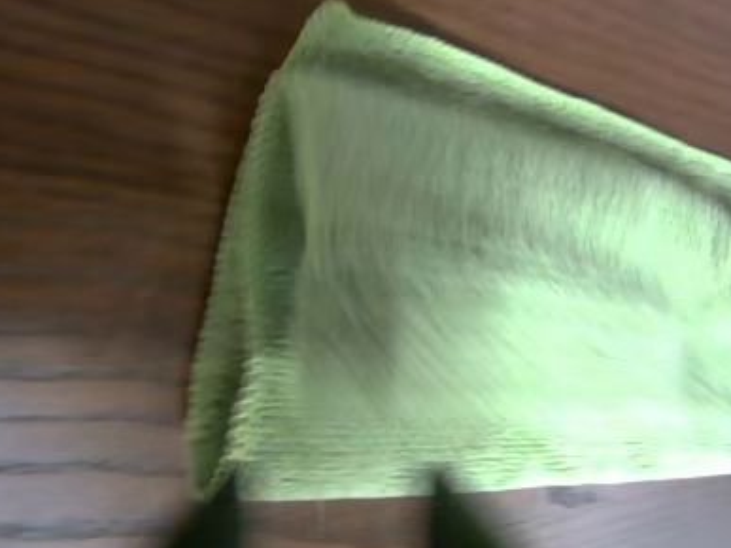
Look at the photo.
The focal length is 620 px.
Is the tool tip left of the cloth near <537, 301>? Return JSON.
=> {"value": true}
Along the approach direction, how far must the gripper still advance to reach the cloth? I need it in m. No need to be exact. Return JSON.
=> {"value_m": 0.10}
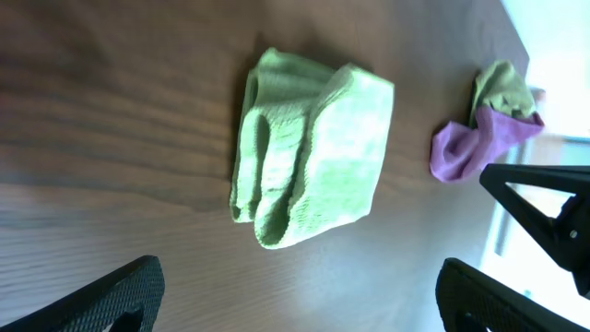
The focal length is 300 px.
Is the tool tip left of the cloth near <314, 128>? Return JSON.
=> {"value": true}
Along the approach direction, how far must the gripper still advance to reach the cloth near <314, 128>? I need it in m. No need to be exact. Return JSON.
=> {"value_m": 0.11}
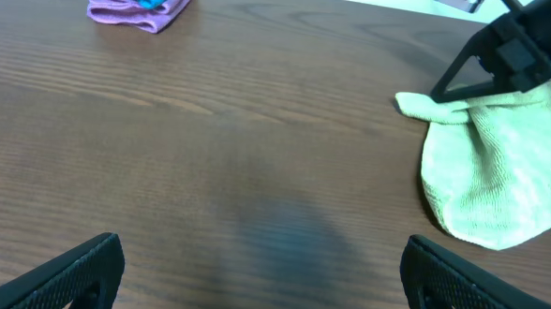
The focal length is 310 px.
Is the tool tip left of the cloth near <489, 152>? Return JSON.
=> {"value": true}
Along the approach direction, how far must the gripper still advance to reach the cloth near <489, 152>? I need it in m. No need to be exact. Return JSON.
=> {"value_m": 0.20}
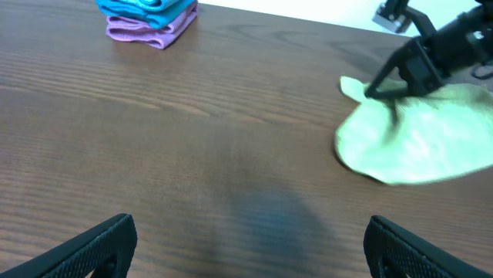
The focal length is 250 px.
Is the tool tip left of the blue cloth near <152, 18>? Return JSON.
=> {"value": false}
Along the approach direction, how far must the gripper still advance to reach the blue cloth near <152, 18>? I need it in m. No need to be exact. Return JSON.
=> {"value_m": 0.34}
